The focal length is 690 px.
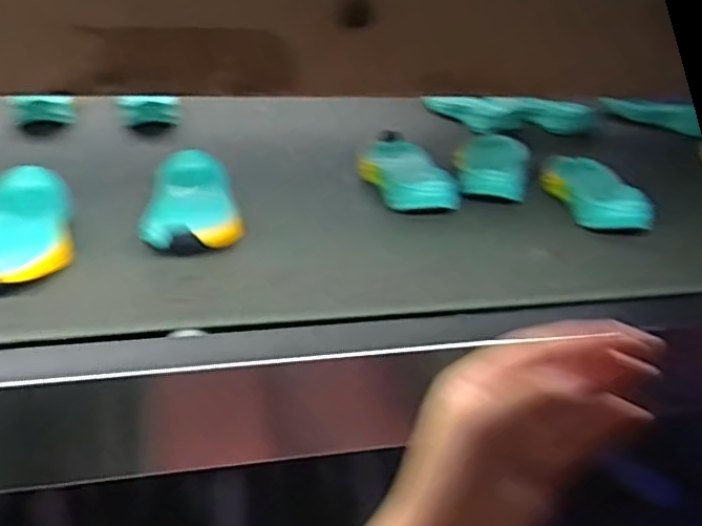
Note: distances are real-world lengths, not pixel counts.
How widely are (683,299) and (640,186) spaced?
0.171 metres

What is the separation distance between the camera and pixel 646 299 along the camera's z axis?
0.629 m

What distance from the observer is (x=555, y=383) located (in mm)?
291

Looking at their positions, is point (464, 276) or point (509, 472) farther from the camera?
point (464, 276)

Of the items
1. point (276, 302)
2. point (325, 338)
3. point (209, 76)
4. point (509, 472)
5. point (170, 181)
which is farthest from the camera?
point (170, 181)

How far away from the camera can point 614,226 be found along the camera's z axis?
0.742 m

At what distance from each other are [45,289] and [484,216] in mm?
442

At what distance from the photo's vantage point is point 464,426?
0.278 meters

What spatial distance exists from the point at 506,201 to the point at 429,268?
11.7cm

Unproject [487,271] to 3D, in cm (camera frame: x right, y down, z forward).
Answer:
(14.5, 0.9, 73.5)

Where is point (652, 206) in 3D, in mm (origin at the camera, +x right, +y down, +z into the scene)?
(318, -60, 728)

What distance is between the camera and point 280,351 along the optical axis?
504 millimetres

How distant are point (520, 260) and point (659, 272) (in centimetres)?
13.2

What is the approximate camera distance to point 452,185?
2.535ft

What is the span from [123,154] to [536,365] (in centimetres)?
73.8

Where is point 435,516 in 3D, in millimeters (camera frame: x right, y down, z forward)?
(34, 101, 276)

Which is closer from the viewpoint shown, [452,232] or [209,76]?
[209,76]

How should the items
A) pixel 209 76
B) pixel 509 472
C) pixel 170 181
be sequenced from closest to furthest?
pixel 209 76 < pixel 509 472 < pixel 170 181

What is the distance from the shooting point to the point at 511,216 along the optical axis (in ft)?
2.446

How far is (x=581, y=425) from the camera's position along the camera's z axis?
308 millimetres

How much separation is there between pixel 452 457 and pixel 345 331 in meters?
0.246

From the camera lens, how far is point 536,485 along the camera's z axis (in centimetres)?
31.9

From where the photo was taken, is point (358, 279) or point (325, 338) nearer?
point (325, 338)
